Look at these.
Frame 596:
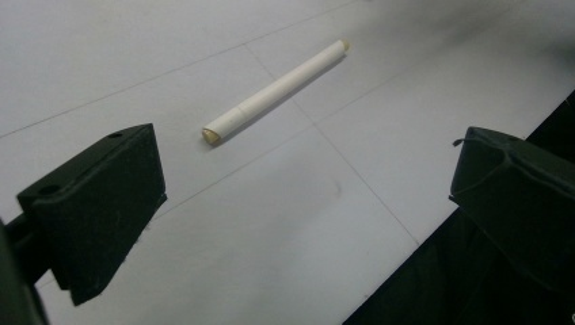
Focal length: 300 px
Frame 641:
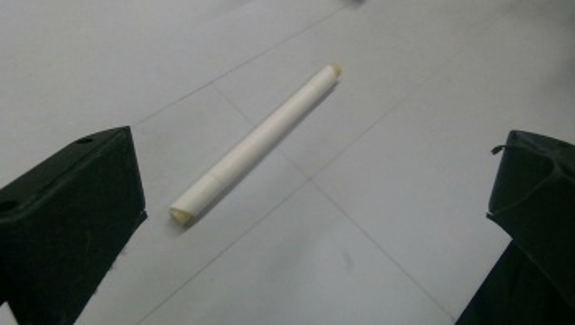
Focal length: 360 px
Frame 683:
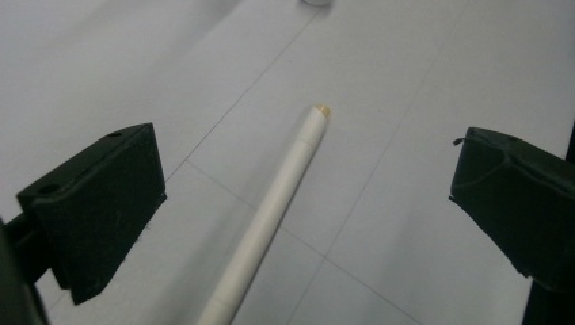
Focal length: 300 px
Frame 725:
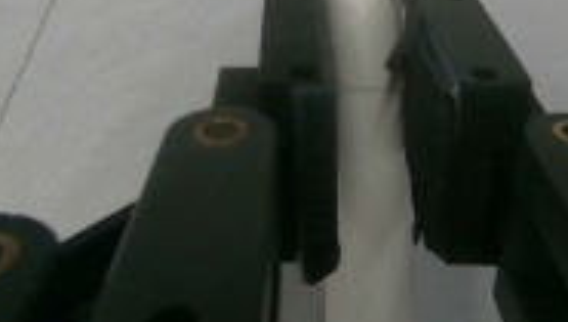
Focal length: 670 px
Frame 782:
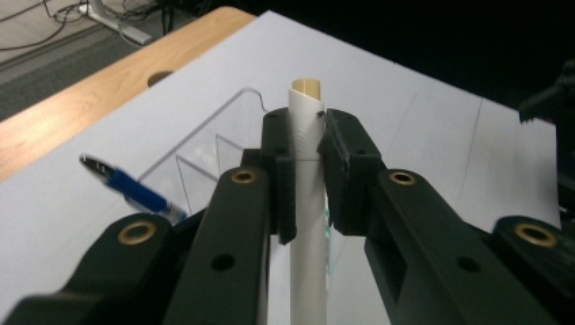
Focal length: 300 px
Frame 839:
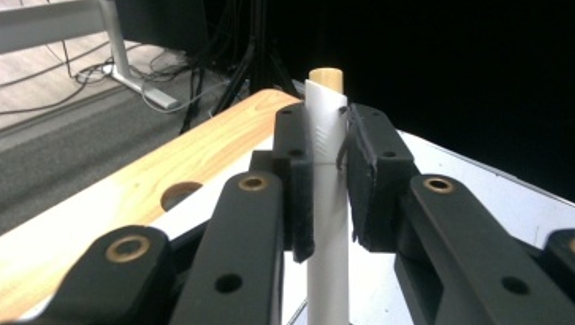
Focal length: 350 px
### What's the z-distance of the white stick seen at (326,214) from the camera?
4 inches

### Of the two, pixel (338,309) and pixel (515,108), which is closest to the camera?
pixel (338,309)

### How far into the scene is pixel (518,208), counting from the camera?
14 inches

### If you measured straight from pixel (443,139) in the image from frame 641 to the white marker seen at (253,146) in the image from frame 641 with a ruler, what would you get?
5 inches

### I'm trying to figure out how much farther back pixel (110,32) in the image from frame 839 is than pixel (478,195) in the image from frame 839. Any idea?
44 inches

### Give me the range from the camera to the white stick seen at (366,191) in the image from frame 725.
4 inches

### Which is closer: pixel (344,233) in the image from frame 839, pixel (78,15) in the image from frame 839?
pixel (344,233) in the image from frame 839

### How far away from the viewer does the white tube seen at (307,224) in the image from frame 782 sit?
4 inches

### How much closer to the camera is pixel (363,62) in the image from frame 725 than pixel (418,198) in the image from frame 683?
3 inches

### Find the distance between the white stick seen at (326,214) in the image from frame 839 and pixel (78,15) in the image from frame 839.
63 inches

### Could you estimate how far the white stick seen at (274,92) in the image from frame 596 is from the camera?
8 inches

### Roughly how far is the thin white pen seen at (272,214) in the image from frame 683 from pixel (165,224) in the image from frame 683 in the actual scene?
2 inches

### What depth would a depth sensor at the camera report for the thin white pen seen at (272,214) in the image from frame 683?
6 inches

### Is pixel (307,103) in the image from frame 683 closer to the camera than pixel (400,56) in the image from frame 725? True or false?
false

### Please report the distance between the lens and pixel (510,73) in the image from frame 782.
35 inches

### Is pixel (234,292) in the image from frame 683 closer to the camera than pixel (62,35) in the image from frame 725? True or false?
false

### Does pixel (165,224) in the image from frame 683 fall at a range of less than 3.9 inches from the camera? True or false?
false

